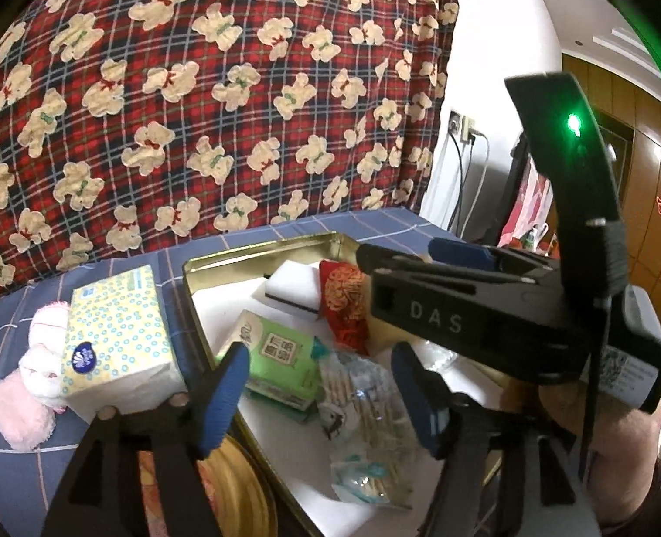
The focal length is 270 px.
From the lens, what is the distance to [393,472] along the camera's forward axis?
109mm

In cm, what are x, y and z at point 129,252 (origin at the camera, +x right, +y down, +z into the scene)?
(-30.5, -2.8, 32.1)

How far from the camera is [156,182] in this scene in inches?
11.70

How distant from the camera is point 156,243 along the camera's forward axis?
0.34 meters

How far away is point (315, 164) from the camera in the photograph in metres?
0.46

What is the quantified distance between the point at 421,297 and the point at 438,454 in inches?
2.01

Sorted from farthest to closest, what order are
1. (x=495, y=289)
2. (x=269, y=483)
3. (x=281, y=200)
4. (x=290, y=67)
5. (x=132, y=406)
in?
(x=281, y=200) → (x=290, y=67) → (x=132, y=406) → (x=269, y=483) → (x=495, y=289)

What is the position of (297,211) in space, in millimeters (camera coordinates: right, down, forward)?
(-61, -107, 489)

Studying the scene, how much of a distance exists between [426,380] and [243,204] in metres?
0.40

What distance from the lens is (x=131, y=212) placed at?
292 millimetres

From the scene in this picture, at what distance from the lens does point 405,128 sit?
21.53 inches

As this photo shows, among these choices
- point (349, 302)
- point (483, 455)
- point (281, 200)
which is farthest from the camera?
point (281, 200)

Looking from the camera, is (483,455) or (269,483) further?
(269,483)

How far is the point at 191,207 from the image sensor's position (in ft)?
1.17

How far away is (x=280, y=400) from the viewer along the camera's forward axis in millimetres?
158

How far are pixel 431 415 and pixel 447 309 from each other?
0.03 m

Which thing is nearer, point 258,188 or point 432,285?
point 432,285

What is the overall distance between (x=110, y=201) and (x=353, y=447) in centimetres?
38.7

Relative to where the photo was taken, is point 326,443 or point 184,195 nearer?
point 326,443

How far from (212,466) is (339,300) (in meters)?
0.16

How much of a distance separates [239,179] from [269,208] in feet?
0.27

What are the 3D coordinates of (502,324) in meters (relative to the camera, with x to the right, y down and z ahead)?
(0.049, 0.015, 0.062)

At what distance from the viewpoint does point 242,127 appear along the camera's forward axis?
342 mm
